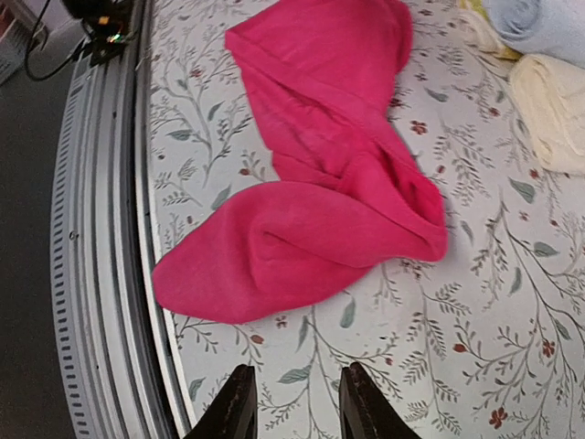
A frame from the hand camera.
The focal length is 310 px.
Q1. how much to move the arm left or right and up or down so it lines up with the light blue towel at <533, 26>
[A] 23.3cm left; 17.0cm up
[B] 23.3cm right; 17.0cm up
[C] 23.3cm right; 17.0cm down
[D] 23.3cm left; 17.0cm down
A1. B

Q2. Work out how far the gripper fingertips are from the hot pink towel at <352, 206>.
[A] 14.7cm
[B] 29.0cm
A2. A

Q3. if the hand moves 50cm straight ahead, does it still fall short of the light blue towel at <533, 26>
[A] Yes
[B] No
A3. B

